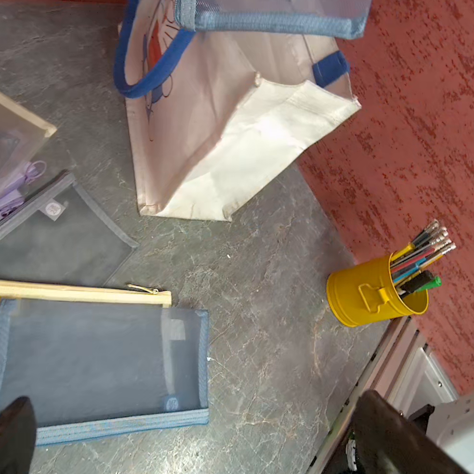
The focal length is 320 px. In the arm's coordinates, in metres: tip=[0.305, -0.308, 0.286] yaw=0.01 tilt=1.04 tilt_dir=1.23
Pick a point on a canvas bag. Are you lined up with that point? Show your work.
Canvas bag: pixel (233, 99)
Spot straight below the gripper: (50, 408)
Offset right in the image ≈ 0.076 m
Offset up in the image ≈ 0.222 m
Image right, in the arm's axes = (cos(yaw), sin(yaw)) = (cos(0.01), sin(0.01)) = (1.000, 0.010)
Image up, in the arm's axes = (-sin(yaw), cos(yaw)) = (-0.010, 1.000)
Move = offset right * image right + offset up * image up = 0.076 * (1.000, 0.010) + 0.222 * (-0.010, 1.000) = (0.074, 0.223) m
Target = tip + move = (0.305, -0.308) + (0.074, 0.223) = (0.379, -0.085) m
Distance to move = sqrt(0.074^2 + 0.223^2) = 0.235 m
Lined up (within 0.02 m)? 0.235 >= 0.02, so no
